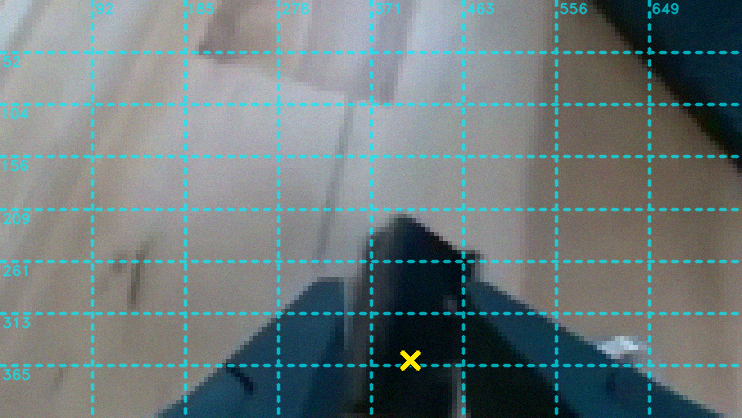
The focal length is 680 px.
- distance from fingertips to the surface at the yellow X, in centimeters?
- The surface at the yellow X is 1.1 centimeters away.
